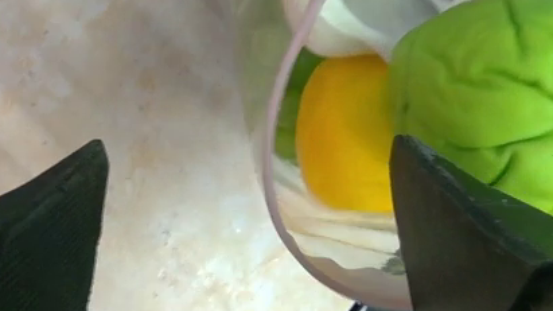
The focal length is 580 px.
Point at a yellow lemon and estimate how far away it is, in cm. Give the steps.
Pixel: (345, 123)
Edge pixels: (345, 57), (345, 209)
Apparent span = 209 - 57 = 152 px
Actual span ~ 4.7 cm
Depth = focal length * actual span / apparent span = 580 * 4.7 / 152 = 17.9 cm
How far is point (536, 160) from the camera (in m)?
0.135
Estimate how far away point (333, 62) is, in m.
0.187
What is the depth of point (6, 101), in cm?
36.6
